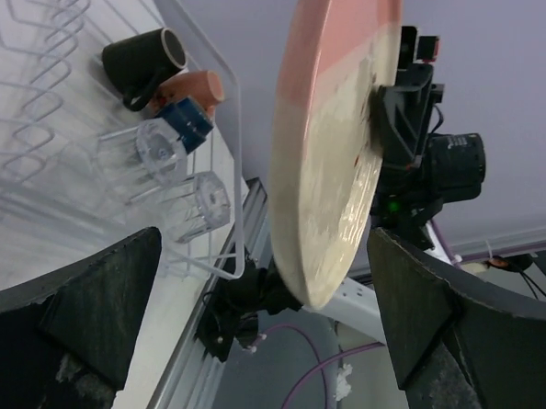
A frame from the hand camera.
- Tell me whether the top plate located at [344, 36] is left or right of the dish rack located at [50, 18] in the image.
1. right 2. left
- 1. right
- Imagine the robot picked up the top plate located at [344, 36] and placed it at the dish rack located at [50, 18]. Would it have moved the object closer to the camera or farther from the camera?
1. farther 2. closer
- 1. farther
